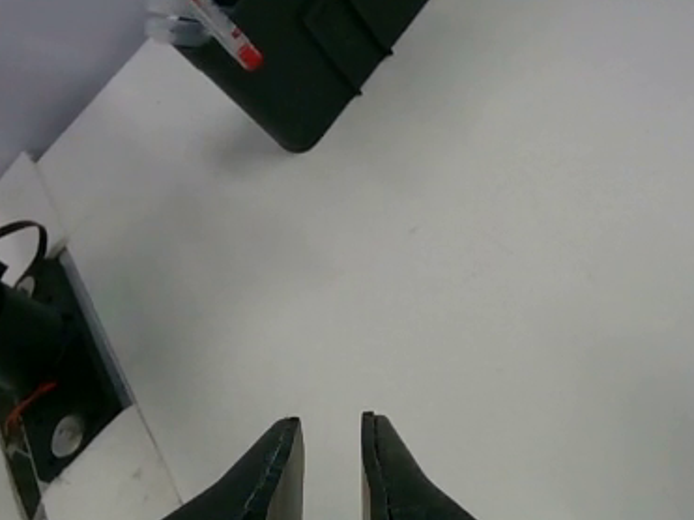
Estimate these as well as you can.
What depth does the camera see point (4,169) at? Give it in millimeters. Number only. Answer: 735
Guess how far point (681,60) is from the lens. Give it in millimeters. Number only. Answer: 359
Which has the larger depth value, point (363,401) or point (388,28)? Answer: point (388,28)
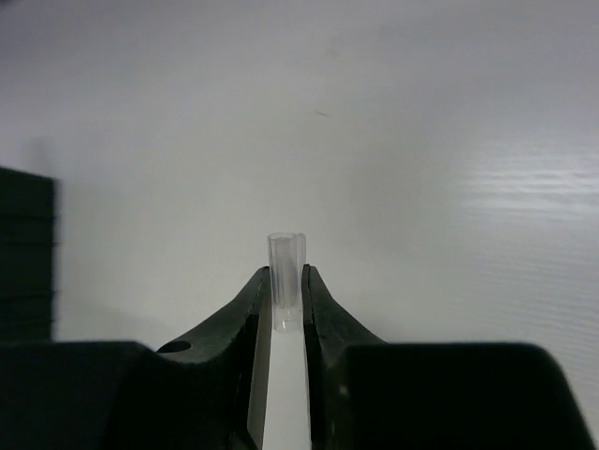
What depth does the camera see point (38,144) at? Give it in millimeters. Number only. Answer: 512
Guess how far point (298,124) is from the lens. Give it in millimeters. Number only. Answer: 313
Which has the larger depth value, point (6,304) or point (324,131)? Answer: point (6,304)
